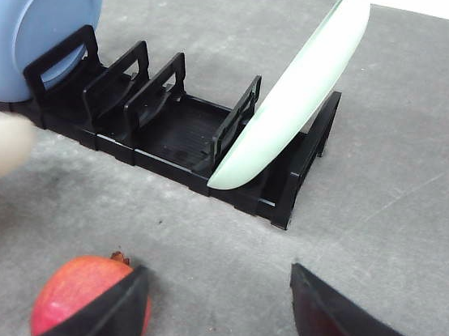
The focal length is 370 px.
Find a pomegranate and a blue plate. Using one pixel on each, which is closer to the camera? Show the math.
Pomegranate: at (85, 277), depth ≈ 24.1 cm
Blue plate: at (2, 32), depth ≈ 31.4 cm
Depths: 24.1 < 31.4
Closer: pomegranate
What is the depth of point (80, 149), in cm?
40.8
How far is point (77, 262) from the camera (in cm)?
25.3
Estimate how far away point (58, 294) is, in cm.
23.2
